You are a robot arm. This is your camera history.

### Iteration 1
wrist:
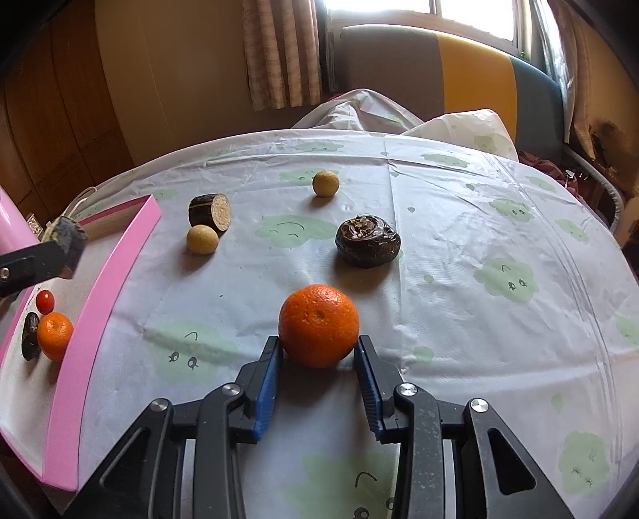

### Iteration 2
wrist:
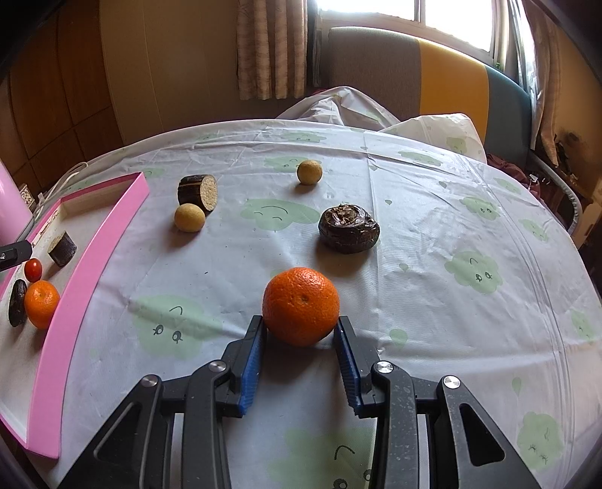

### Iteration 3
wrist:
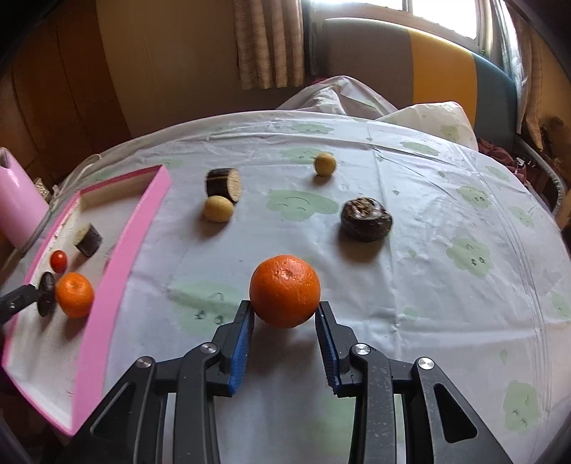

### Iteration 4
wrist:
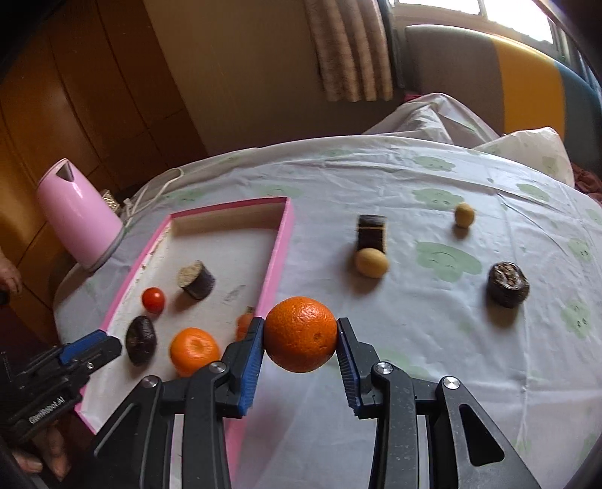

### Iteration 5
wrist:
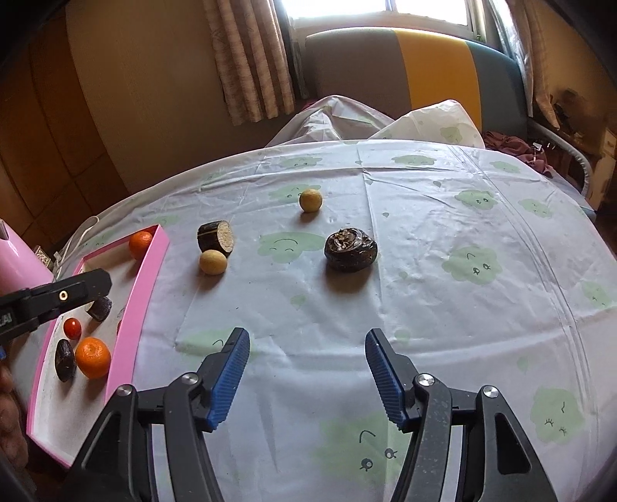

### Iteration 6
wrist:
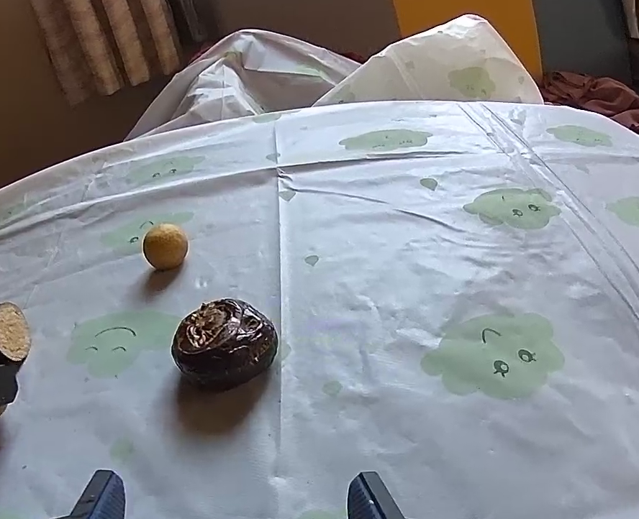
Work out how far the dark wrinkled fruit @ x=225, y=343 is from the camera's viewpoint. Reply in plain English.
Estimated at 0.163 m.
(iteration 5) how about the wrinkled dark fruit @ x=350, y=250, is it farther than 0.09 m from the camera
Yep.
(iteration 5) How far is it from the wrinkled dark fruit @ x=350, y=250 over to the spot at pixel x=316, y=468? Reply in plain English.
Close to 0.153 m.
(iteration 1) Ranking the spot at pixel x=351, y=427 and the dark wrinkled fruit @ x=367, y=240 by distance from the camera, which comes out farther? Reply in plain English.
The dark wrinkled fruit @ x=367, y=240, by depth.
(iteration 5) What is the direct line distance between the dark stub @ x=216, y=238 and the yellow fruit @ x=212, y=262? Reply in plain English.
0.025 m or so.
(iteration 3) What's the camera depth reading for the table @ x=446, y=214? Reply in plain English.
It's about 0.184 m away.
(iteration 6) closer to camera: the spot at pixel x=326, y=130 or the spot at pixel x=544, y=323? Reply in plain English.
The spot at pixel x=544, y=323 is nearer.
